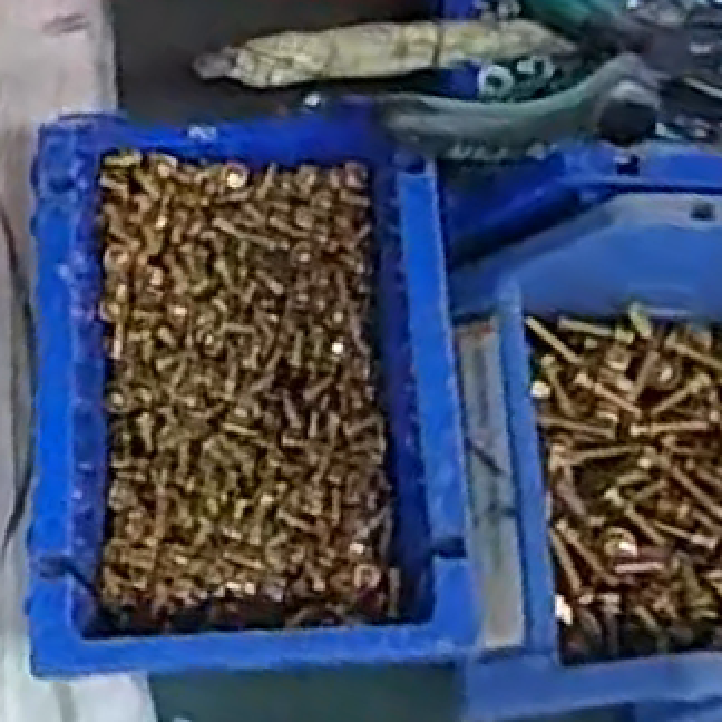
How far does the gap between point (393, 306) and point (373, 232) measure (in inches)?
0.86

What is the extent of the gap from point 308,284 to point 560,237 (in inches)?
2.87

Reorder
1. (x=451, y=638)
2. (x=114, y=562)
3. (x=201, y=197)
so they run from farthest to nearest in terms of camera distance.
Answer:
(x=201, y=197), (x=114, y=562), (x=451, y=638)

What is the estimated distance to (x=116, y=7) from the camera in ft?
1.449

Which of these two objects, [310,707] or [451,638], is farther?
[310,707]

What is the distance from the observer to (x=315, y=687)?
1.218 ft

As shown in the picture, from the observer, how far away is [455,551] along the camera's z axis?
1.027ft

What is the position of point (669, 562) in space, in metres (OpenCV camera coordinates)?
(0.081, 0.053, 0.372)

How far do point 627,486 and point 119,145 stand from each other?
0.545 ft

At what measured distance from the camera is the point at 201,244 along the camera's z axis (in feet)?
1.254

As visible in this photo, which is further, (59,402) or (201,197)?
(201,197)

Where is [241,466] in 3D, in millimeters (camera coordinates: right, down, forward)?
(-32, 28, 365)

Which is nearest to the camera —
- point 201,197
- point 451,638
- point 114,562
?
point 451,638

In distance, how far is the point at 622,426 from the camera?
15.06 inches

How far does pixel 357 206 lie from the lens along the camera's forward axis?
0.393m

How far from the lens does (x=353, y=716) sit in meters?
0.368

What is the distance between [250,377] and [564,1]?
0.436 ft

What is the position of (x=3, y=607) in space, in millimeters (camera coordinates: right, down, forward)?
(-97, 67, 368)

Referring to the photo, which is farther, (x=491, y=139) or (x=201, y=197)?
(x=201, y=197)

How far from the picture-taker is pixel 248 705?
1.211 ft

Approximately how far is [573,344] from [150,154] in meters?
0.128

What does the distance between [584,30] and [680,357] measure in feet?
0.308

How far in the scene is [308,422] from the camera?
1.249ft
